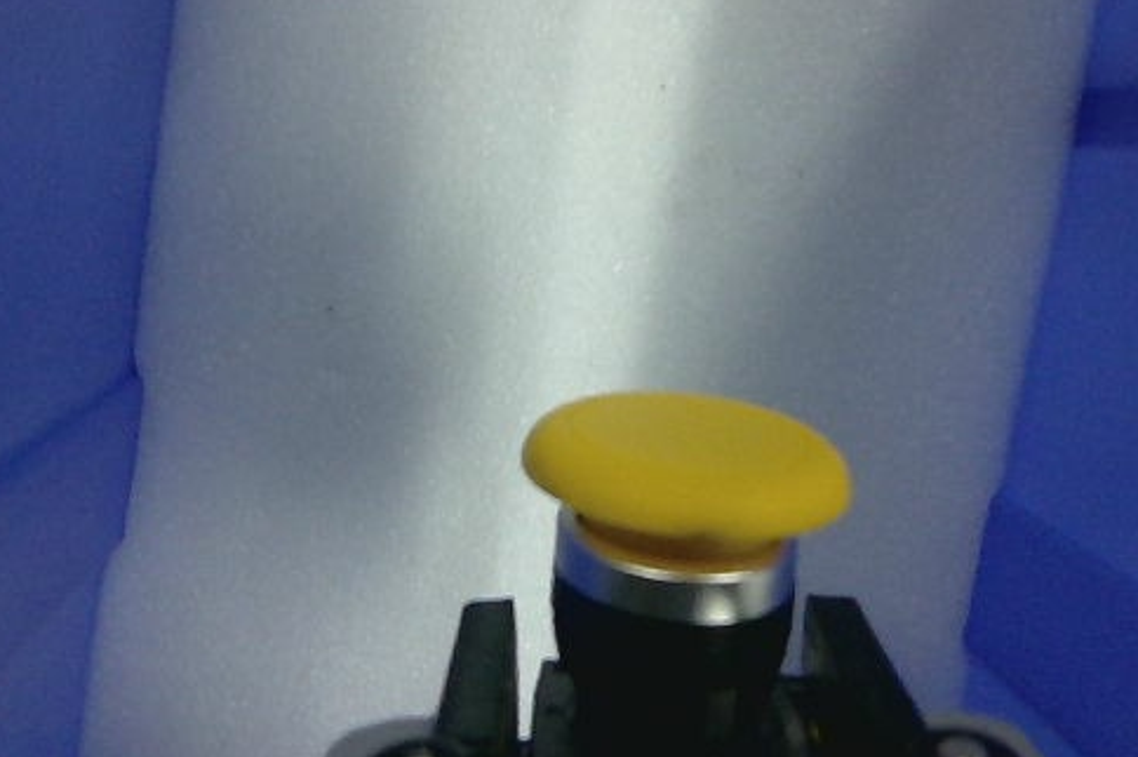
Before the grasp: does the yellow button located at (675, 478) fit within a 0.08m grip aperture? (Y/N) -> Y
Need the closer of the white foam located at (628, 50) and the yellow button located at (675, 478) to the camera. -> the yellow button
